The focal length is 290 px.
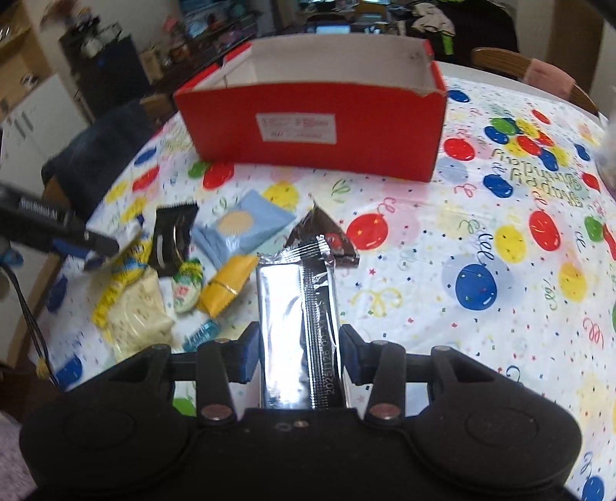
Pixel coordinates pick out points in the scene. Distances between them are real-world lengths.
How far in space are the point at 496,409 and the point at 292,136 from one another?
0.284m

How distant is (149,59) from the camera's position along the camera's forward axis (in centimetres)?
178.7

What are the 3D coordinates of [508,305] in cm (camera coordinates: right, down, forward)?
(17.1, 3.6, 19.2)

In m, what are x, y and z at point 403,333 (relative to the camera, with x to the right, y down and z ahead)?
(0.074, 0.052, 0.198)

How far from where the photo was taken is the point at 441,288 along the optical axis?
0.212 meters

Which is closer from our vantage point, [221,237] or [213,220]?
[221,237]

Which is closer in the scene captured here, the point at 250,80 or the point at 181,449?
the point at 181,449

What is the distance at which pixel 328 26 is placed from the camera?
3184mm

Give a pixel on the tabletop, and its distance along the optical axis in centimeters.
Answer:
(443, 301), 20.6 centimeters

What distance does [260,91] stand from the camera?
9.13 inches

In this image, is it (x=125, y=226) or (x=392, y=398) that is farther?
(x=125, y=226)

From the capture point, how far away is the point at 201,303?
20.8 centimetres

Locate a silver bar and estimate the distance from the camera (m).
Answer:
(298,328), 0.133 m

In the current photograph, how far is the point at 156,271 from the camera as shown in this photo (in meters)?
0.236

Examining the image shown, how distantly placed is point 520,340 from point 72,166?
2.419ft

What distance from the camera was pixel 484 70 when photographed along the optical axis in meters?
0.589

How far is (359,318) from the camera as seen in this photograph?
211 millimetres

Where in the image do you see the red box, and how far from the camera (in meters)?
(316, 127), 0.256 meters

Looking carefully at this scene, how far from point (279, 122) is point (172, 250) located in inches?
6.36

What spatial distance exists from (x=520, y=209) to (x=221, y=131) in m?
0.342
